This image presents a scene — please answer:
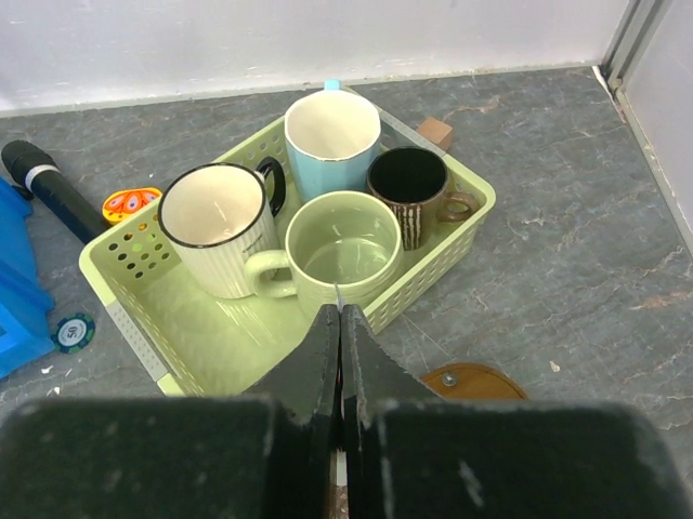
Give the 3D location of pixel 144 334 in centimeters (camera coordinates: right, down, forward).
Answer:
(-15.1, 5.6, 34.8)

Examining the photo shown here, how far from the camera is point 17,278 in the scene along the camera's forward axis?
0.41m

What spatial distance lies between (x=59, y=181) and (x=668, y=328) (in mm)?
611

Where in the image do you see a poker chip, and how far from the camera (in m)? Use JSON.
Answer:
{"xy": [75, 328], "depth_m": 0.440}

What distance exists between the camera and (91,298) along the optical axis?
0.46 metres

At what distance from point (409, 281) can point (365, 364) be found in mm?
279

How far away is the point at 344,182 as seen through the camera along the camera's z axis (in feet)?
1.30

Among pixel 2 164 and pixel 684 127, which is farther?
pixel 2 164

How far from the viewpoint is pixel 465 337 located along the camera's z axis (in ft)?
1.34

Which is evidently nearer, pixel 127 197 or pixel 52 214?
pixel 127 197

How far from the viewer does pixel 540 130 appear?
1.727ft

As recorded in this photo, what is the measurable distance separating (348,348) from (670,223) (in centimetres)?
47.5

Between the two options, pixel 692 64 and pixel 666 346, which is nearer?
pixel 666 346

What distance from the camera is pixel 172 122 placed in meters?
0.58

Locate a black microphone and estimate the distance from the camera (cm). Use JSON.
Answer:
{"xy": [53, 189], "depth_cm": 49.0}

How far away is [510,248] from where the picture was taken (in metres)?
0.45

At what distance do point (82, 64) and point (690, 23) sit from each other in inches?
27.34

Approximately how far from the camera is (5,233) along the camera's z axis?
449mm

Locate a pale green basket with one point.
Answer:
[144, 318]

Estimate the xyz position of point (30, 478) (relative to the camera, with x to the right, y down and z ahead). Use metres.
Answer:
(-0.021, 0.014, 0.030)
